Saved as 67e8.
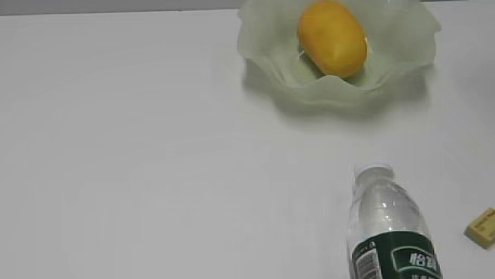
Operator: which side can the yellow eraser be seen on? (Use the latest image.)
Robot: right
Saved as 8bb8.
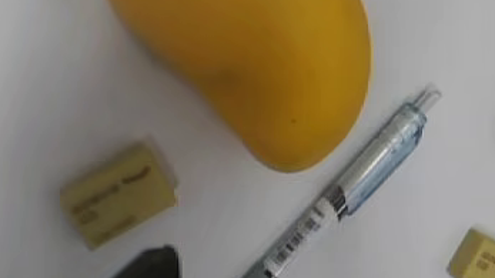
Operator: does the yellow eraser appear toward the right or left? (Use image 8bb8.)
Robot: left
